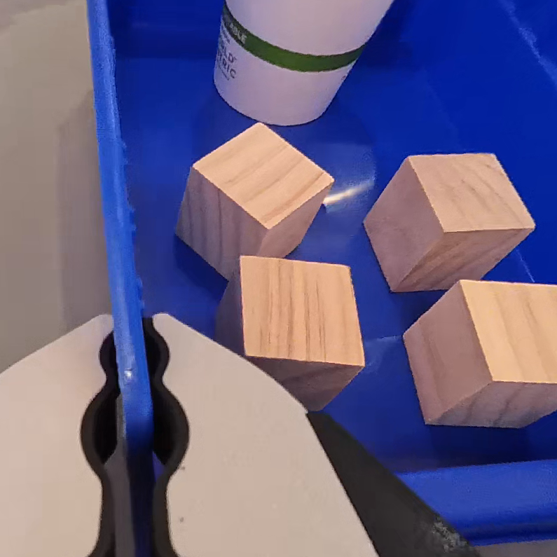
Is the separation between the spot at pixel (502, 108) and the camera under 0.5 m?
yes
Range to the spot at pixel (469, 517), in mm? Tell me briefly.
The spot at pixel (469, 517) is at a depth of 147 mm.
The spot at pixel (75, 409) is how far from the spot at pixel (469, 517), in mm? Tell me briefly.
Between the spot at pixel (469, 517) and the spot at pixel (75, 409), the distance is 106 mm.
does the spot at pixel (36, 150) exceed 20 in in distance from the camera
no
